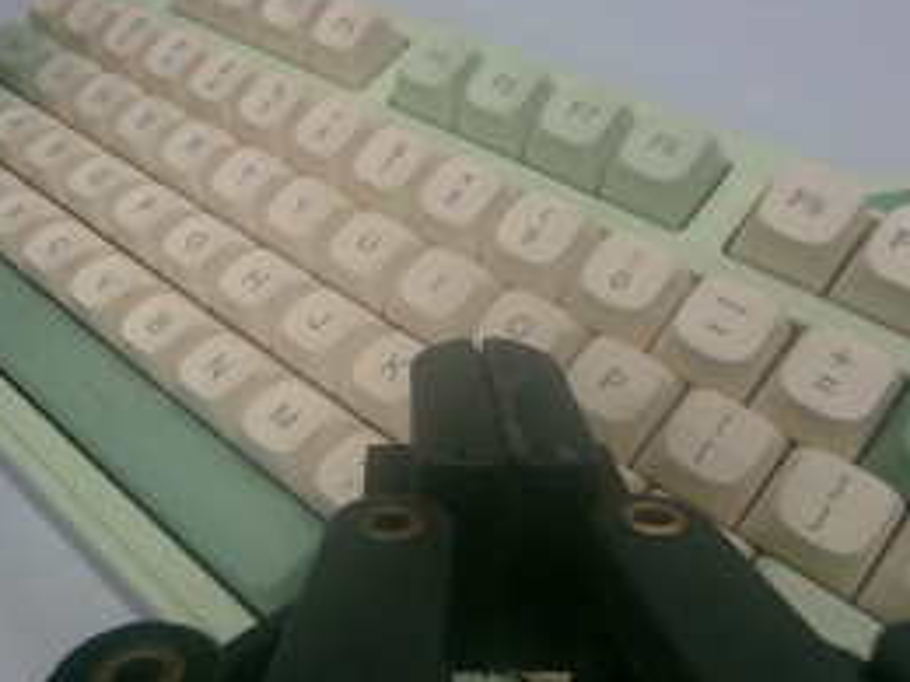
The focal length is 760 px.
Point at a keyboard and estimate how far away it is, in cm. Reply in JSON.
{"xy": [229, 190], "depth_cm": 16.6}
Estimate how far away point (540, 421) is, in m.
0.087
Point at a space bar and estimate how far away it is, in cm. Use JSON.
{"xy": [239, 522], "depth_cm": 12.8}
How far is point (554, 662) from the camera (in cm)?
8.2
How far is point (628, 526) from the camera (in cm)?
7.3
